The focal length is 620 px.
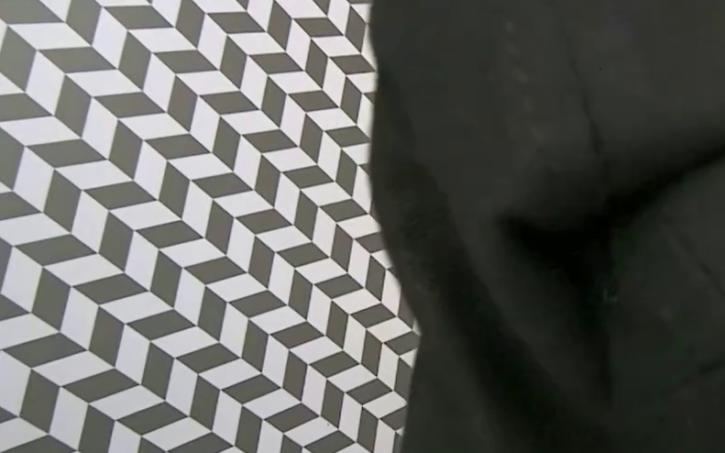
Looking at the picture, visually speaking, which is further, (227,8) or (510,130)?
(227,8)

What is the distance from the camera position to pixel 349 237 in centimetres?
60.7

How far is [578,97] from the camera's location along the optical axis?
0.179ft

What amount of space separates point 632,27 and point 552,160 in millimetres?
17

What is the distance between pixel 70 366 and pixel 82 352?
0.010 metres

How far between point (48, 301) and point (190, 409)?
12.1cm

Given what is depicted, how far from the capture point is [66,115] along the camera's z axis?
0.540m

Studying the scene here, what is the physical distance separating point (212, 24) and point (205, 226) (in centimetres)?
15.1

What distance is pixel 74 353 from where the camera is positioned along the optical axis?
21.75 inches

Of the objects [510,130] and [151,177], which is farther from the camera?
[151,177]

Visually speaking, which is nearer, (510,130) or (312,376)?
(510,130)

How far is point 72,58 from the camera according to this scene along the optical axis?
540 mm

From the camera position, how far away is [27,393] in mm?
546

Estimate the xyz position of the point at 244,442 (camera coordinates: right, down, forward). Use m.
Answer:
(-0.084, 0.164, 0.589)

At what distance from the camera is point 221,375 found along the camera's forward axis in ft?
1.911

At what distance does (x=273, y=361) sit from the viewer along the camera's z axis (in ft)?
1.948

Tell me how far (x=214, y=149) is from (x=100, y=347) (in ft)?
0.501

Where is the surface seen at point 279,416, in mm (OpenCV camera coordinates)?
(-60, 150, 596)

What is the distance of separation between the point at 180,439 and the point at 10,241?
0.578 feet

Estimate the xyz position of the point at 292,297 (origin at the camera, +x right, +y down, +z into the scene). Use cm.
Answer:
(-5.1, 5.7, 59.5)

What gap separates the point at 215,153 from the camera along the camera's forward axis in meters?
0.573
